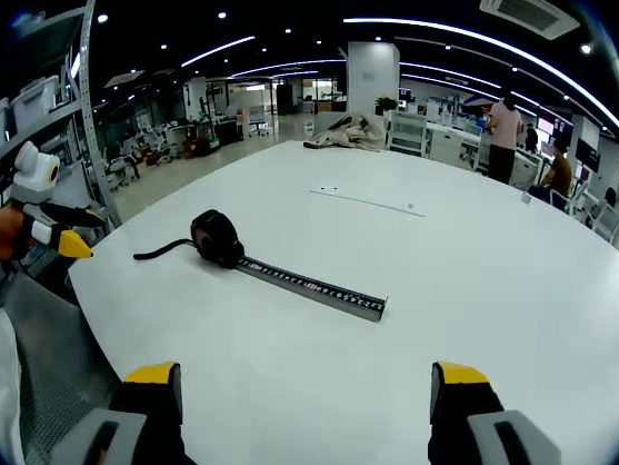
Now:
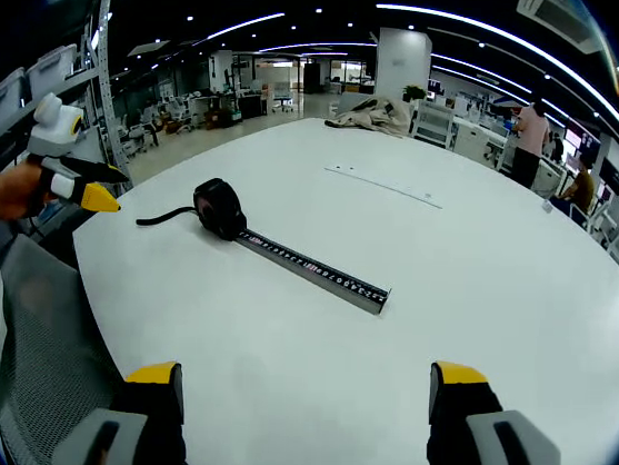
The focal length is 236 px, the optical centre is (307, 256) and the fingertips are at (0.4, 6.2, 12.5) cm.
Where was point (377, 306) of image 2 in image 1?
[376, 314]
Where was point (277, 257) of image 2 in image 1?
[277, 280]
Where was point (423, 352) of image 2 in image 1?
[424, 353]
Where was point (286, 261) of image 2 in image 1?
[287, 283]
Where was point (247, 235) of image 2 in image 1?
[246, 262]
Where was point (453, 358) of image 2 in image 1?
[454, 359]
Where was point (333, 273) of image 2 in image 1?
[333, 289]
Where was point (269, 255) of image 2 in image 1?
[270, 279]
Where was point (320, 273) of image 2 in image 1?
[320, 290]
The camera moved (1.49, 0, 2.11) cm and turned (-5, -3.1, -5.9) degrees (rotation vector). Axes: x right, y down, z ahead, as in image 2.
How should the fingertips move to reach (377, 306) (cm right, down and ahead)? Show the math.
In image 1: (376, 314)
Lens distortion: small
With the camera's turn undone = (376, 314) rotated by (5, 3.1, 5.9) degrees = (383, 301)
Parallax in x = 383 - 377 = 6 px, too small to triangulate
Depth by eye ≈ 25.8 cm
Right of the camera ≈ 8.0 cm
Down from the camera ≈ 5.8 cm
From the fingertips = (right, down, depth) - fingertips = (8.0, 5.8, 25.8) - (0.4, 6.2, 12.5) = (7.6, -0.4, 13.3) cm
Between the fingers? no
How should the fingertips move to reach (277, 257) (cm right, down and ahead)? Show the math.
In image 1: (277, 280)
Lens distortion: small
With the camera's turn undone = (277, 280) rotated by (5, 3.1, 5.9) degrees = (289, 257)
Parallax in x = 289 - 277 = 12 px
Pixels from centre = 289 - 307 = -18 px
Depth = (focal length * move right - pixels from centre * move ahead) / parallax = (236 * 1.49 - (-18) * 2.11) / 12 = (351.64 - (-37.98)) / 12 = 389.62 / 12 = 32.5 cm
Right of the camera = (x - centre x) * depth / focal length = (277 - 307) * 32.5 / 236 = -4.1 cm
Down from the camera = (y - centre y) * depth / focal length = (257 - 256) * 32.5 / 236 = 0.1 cm
From the fingertips = (right, down, depth) - fingertips = (-4.1, 0.1, 32.5) - (0.4, 6.2, 12.5) = (-4.5, -6.1, 20.0) cm
Between the fingers? no
